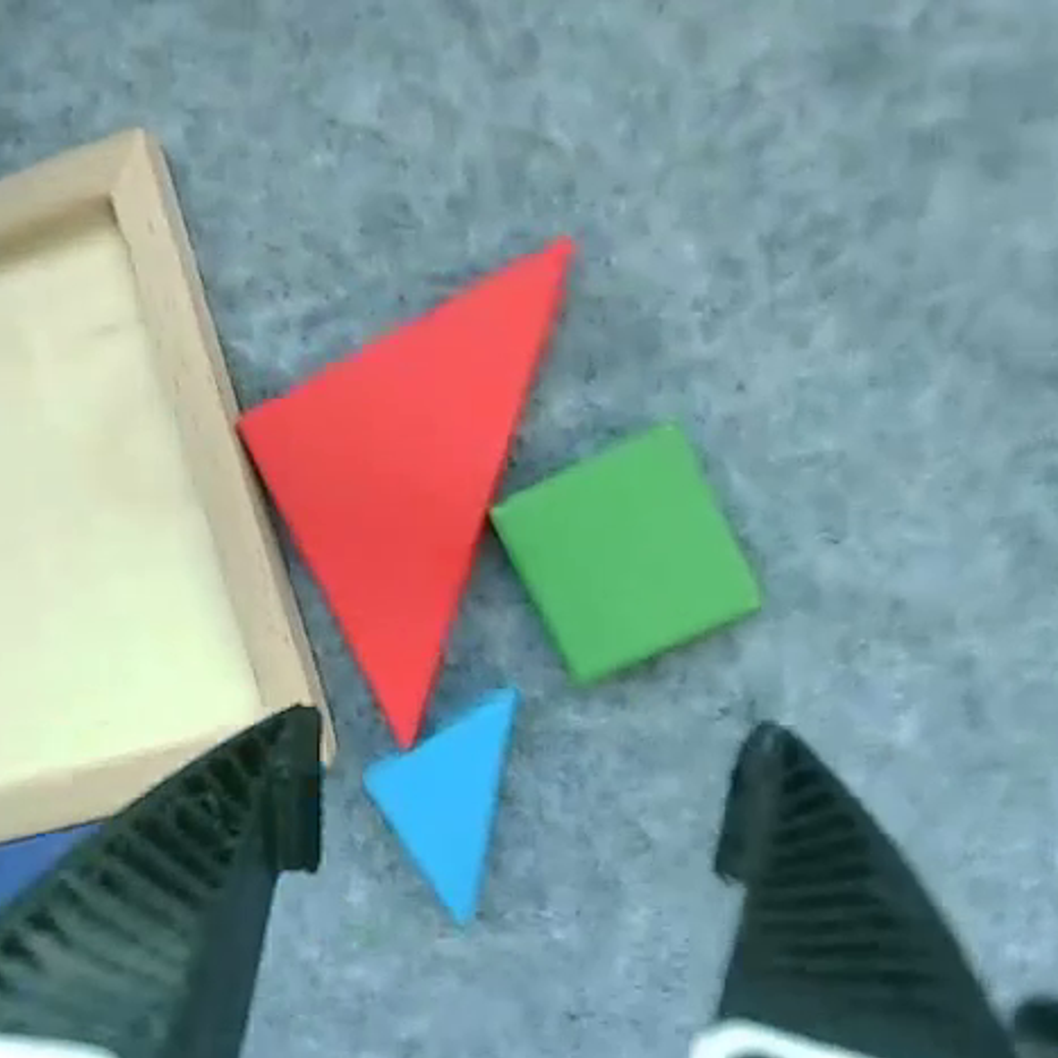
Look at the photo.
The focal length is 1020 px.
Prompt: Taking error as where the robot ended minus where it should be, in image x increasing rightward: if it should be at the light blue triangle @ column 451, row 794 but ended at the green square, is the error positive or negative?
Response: positive

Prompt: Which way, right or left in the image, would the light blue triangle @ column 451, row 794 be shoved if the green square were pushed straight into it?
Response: left

